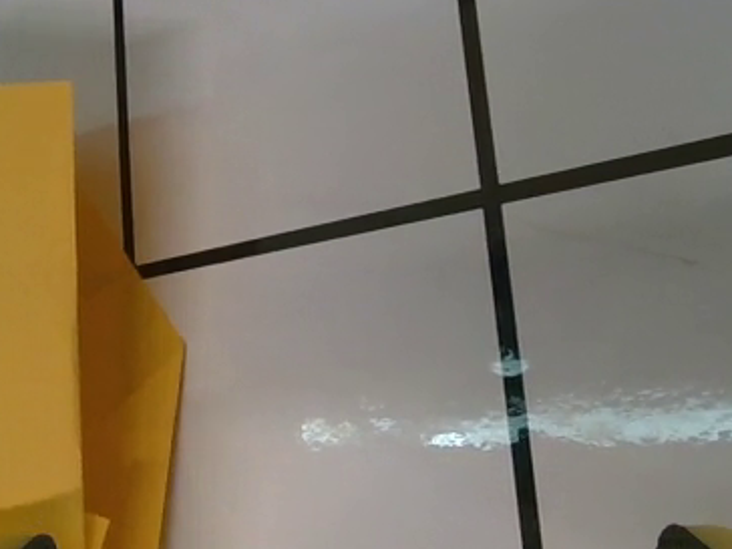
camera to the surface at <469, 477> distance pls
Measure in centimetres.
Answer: 15.7cm
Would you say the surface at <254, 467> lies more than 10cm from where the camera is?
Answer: yes
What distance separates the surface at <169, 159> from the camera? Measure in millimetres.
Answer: 203mm
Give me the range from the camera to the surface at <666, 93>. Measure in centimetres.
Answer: 14.6cm
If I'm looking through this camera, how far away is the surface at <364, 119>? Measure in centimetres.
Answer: 17.6cm
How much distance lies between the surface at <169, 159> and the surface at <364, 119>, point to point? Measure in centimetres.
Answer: 5.7cm
